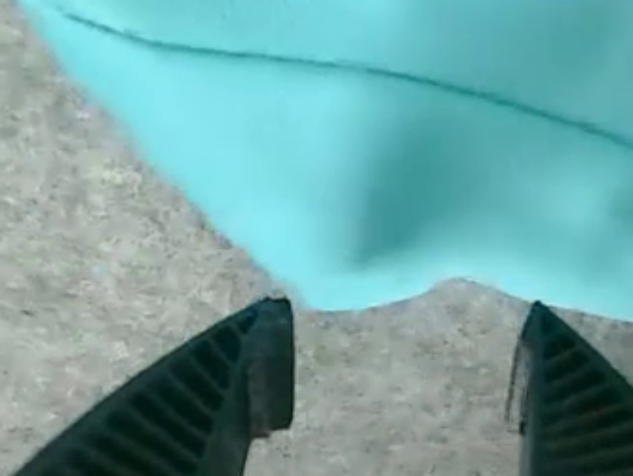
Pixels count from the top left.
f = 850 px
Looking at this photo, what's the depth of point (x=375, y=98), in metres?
0.145 metres

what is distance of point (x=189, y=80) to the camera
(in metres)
0.151 metres

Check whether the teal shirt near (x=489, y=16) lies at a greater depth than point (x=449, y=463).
no

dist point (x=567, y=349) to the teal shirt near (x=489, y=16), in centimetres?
5.6 centimetres

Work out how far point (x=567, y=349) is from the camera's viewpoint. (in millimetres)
116 millimetres

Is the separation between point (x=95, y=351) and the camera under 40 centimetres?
yes

